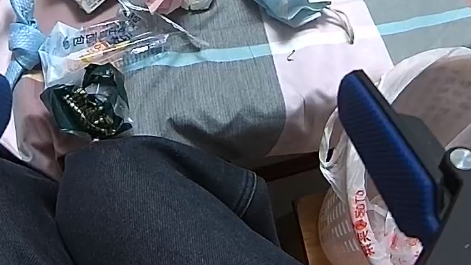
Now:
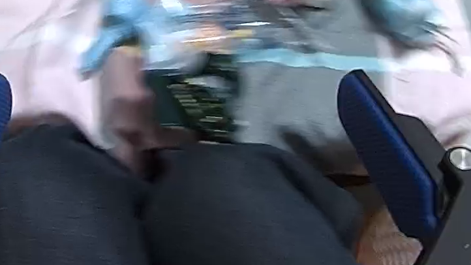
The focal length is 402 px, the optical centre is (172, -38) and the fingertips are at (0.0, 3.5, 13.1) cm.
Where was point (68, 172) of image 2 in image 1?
[3, 185]
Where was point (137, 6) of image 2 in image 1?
[35, 38]
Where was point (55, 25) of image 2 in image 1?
out of view
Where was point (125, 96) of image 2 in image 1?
[34, 114]
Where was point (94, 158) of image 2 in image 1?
[21, 170]
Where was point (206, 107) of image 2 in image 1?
[93, 111]
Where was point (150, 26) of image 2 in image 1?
[48, 52]
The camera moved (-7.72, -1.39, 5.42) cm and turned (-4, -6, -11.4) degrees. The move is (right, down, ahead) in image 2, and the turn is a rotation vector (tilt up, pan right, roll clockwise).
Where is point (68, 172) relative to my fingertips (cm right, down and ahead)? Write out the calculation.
In image 1: (3, 185)
Lens distortion: too large to triangulate
Depth by eye: about 21.9 cm
Right of the camera: about -6.4 cm
Down from the camera: about 13.0 cm
Offset = (right, down, depth) - fingertips = (-6.4, 13.0, 21.9) - (0.0, 3.5, 13.1) = (-6.4, 9.5, 8.8) cm
Between the fingers? no
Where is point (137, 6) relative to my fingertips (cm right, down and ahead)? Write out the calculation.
In image 1: (35, 38)
Lens distortion: too large to triangulate
Depth by eye: about 34.9 cm
Right of the camera = (x - centre x) * depth / focal length = (137 - 172) * 34.9 / 402 = -3.0 cm
Down from the camera = (y - centre y) * depth / focal length = (6 - (-38)) * 34.9 / 402 = 3.8 cm
Offset = (right, down, depth) - fingertips = (-3.0, 3.8, 34.9) - (0.0, 3.5, 13.1) = (-3.0, 0.3, 21.8) cm
Between the fingers? no
